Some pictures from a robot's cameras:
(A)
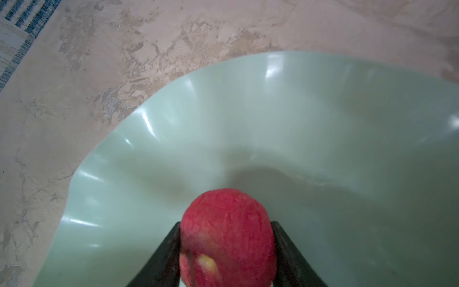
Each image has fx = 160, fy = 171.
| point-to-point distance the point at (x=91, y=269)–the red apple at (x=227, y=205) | 9.3 centimetres |
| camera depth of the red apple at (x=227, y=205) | 8.2 centimetres |
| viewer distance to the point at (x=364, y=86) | 6.6 centimetres |
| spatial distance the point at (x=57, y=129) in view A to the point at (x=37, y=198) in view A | 8.0 centimetres |
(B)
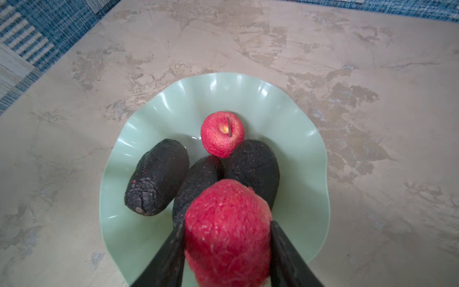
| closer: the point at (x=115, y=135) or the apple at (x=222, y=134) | the apple at (x=222, y=134) |
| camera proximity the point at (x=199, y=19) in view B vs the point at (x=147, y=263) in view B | the point at (x=147, y=263) in view B |
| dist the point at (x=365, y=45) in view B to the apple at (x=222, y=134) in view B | 29.5 centimetres |
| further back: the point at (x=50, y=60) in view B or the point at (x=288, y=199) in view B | the point at (x=50, y=60) in view B |
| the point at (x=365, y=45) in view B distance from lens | 27.5 centimetres |
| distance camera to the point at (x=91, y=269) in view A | 9.7 centimetres |
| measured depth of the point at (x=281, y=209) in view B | 16.8 centimetres |
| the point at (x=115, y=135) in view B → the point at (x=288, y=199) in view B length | 28.0 centimetres |
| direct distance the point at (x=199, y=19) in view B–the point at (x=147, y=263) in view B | 42.6 centimetres |
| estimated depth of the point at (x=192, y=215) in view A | 8.2 centimetres |
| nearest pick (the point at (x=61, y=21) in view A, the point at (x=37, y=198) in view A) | the point at (x=37, y=198) in view A |
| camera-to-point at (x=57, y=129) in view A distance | 21.0 centimetres |
